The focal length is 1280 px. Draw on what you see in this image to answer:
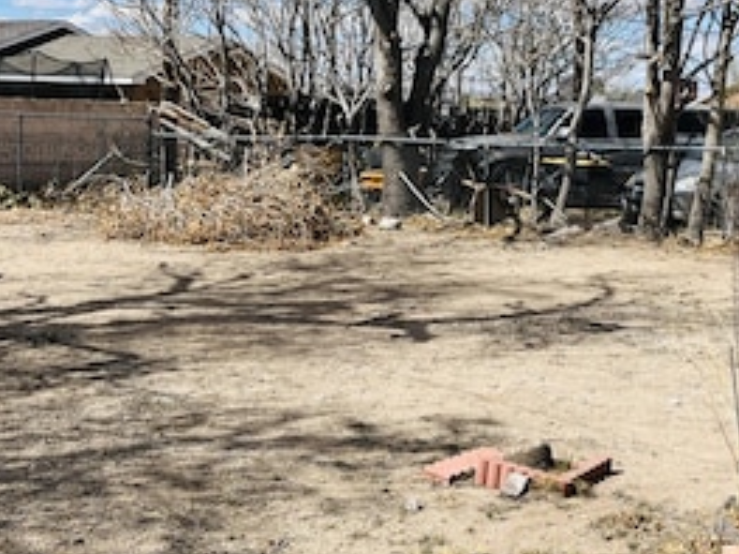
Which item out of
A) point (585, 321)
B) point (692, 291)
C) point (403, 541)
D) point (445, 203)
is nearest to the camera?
point (403, 541)

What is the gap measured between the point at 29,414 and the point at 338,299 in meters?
5.09

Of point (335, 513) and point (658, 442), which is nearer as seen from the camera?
point (335, 513)

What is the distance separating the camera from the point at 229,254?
16035 mm

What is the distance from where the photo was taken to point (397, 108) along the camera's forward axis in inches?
754

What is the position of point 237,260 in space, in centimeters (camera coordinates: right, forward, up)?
(-157, 1545, 21)

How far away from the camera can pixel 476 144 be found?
18993 millimetres

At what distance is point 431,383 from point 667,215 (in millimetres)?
9515

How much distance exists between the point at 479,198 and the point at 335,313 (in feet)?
24.3

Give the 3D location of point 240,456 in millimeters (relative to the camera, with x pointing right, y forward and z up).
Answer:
(-634, 6447, -889)

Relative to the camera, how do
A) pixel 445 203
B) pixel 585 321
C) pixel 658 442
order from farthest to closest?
pixel 445 203 → pixel 585 321 → pixel 658 442

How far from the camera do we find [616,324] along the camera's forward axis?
34.7ft

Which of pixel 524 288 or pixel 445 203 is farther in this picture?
pixel 445 203

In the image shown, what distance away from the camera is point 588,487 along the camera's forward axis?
230 inches

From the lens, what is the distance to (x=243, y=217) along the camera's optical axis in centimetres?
1692

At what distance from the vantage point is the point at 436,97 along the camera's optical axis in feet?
79.5

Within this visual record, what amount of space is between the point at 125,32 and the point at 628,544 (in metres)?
20.4

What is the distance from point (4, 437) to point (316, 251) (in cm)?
964

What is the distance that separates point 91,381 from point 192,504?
109 inches

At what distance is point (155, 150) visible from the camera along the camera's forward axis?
21.9 m

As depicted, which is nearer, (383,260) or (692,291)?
(692,291)

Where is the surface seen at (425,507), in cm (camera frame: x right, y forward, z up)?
(25, 563, -101)

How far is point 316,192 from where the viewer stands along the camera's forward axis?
1761 centimetres
